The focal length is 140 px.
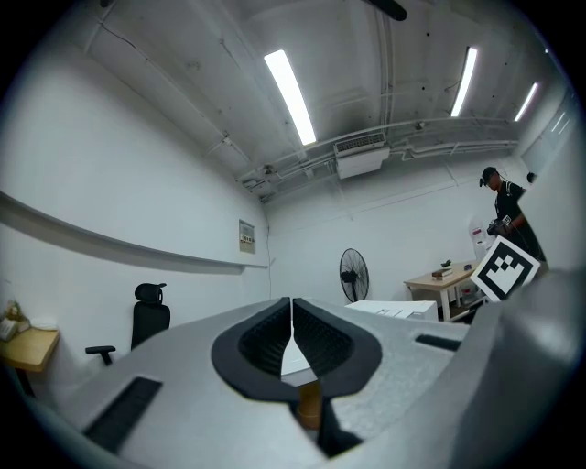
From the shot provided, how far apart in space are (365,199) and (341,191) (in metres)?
0.525

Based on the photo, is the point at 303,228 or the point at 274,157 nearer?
the point at 274,157

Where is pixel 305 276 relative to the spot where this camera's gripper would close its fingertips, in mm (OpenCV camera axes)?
(232, 826, 2553)

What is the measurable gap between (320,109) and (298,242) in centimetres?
251.8

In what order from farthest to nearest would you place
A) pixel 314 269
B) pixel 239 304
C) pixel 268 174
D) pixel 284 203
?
pixel 284 203 → pixel 314 269 → pixel 268 174 → pixel 239 304

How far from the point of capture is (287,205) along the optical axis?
10.550ft

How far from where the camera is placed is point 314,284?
8.409ft

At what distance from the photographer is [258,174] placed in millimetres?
2544

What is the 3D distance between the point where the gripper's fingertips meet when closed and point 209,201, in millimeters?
2101

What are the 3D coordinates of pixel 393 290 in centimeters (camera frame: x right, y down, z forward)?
(179.6, 105.8, 205.1)

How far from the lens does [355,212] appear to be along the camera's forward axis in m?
2.649

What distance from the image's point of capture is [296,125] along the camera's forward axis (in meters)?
1.516

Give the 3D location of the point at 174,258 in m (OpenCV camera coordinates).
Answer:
(-1.325, 0.298, 1.244)

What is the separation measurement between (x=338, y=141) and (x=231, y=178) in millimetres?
2109

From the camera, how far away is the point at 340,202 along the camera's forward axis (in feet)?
9.207

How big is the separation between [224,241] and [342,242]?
2.091 metres

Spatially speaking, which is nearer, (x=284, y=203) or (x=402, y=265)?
(x=402, y=265)

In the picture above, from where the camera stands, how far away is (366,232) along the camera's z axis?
2.479 metres

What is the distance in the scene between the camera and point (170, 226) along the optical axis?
1167 millimetres

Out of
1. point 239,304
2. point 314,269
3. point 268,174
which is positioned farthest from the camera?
point 314,269

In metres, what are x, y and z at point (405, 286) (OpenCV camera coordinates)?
(2.018, 0.980, 1.993)

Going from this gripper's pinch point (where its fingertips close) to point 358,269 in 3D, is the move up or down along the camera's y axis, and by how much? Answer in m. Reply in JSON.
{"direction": "down", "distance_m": 0.586}

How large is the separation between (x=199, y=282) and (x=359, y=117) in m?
3.665

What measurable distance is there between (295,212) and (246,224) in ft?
3.690

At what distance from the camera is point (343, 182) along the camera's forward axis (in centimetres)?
289.6

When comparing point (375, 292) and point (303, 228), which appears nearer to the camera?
point (375, 292)

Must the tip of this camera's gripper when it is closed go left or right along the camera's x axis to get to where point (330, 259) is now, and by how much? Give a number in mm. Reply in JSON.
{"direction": "right", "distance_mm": 704}
